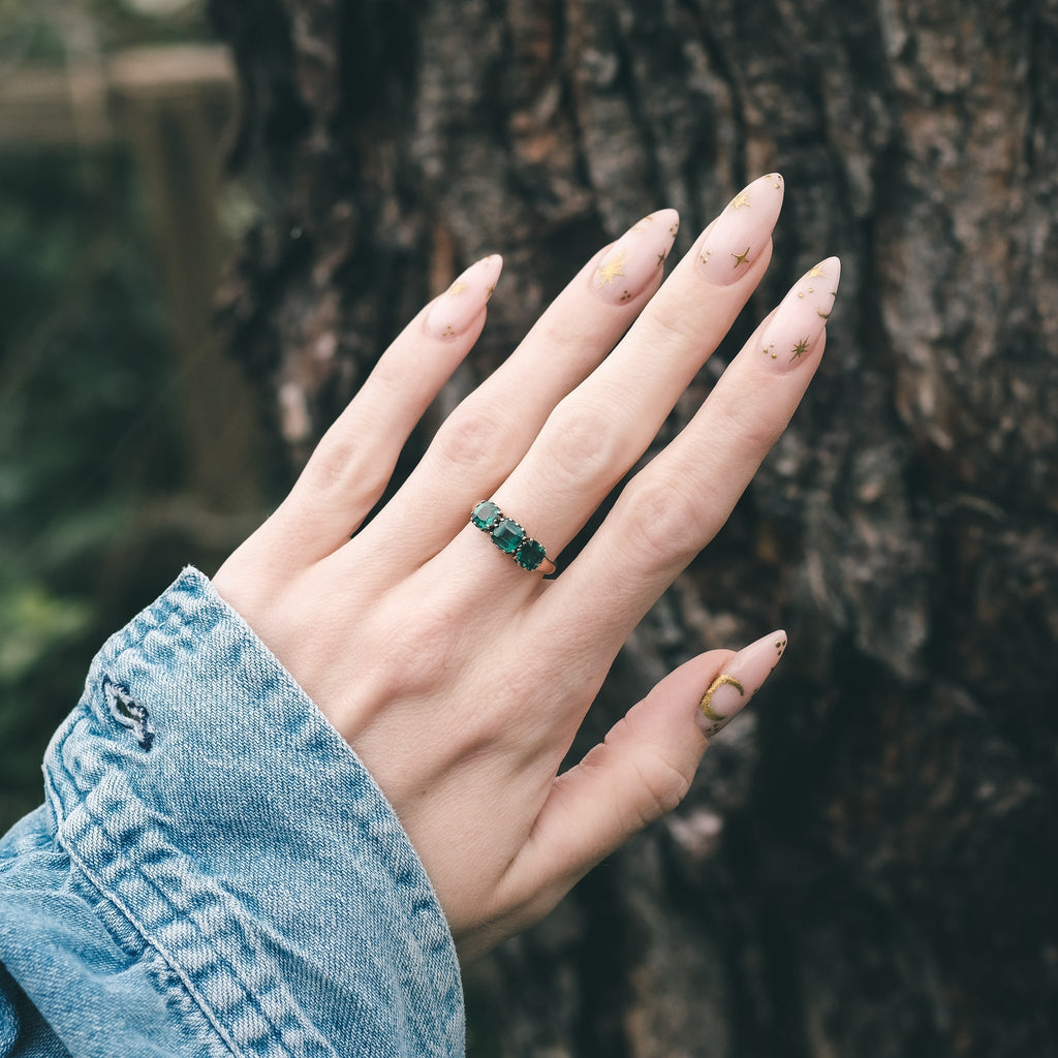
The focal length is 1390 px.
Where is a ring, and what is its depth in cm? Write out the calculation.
Location: (510, 537)
Endpoints: (475, 507), (553, 572)
Size in pixels = sqrt((553 - 475)**2 + (572 - 507)**2) = 102 px
True size ~ 2.0 cm
Depth = focal length * true size / size in pixels = 1390 * 2.0 / 102 = 27.3 cm
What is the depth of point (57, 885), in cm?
24.6
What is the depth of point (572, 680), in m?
0.28
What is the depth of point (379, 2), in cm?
34.0
